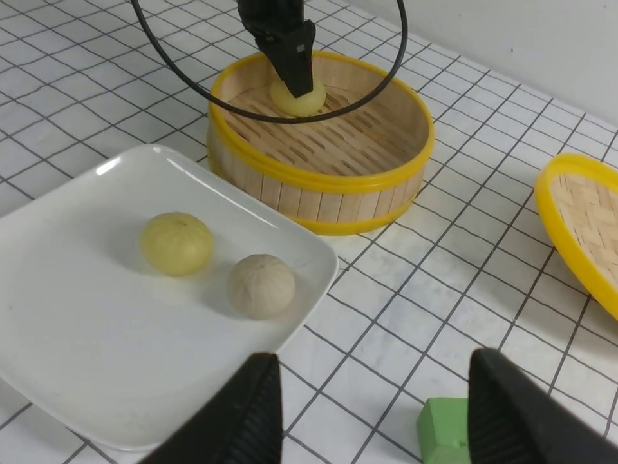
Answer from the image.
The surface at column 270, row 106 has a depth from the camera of 0.63m.
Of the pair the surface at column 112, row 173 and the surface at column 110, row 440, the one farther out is the surface at column 112, row 173.
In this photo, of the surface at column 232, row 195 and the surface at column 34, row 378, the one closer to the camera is the surface at column 34, row 378.
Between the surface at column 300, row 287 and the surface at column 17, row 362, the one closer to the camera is the surface at column 17, row 362.
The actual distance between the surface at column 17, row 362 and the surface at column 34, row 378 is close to 0.02m.
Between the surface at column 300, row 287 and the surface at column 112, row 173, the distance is 0.21m.
